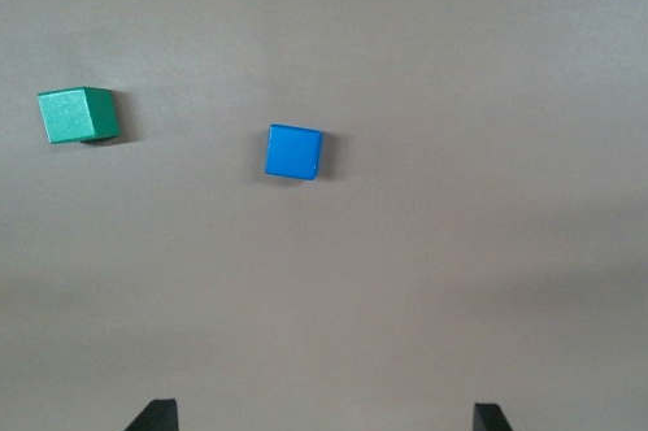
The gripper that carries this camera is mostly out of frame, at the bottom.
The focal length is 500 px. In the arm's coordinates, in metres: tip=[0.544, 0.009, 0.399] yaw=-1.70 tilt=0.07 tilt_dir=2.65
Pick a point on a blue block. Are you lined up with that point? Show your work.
Blue block: at (292, 152)
Spot straight below the gripper: (359, 221)
Gap right in the picture ≈ -0.065 m
Gap up in the picture ≈ 0.077 m
Picture right, in the arm's axes = (cos(yaw), sin(yaw)) = (cos(-1.70), sin(-1.70)) = (-0.129, -0.992)
Picture up, in the arm's axes = (-sin(yaw), cos(yaw)) = (0.992, -0.129)
Move = gap right × picture right + gap up × picture up = -0.065 × (-0.129, -0.992) + 0.077 × (0.992, -0.129) = (0.085, 0.055) m
New position = tip + move = (0.544, 0.009) + (0.085, 0.055) = (0.629, 0.064) m
Distance to move = √(0.085² + 0.055²) = 0.101 m
Lined up (within 0.02 m)? 0.101 ≥ 0.02, so no
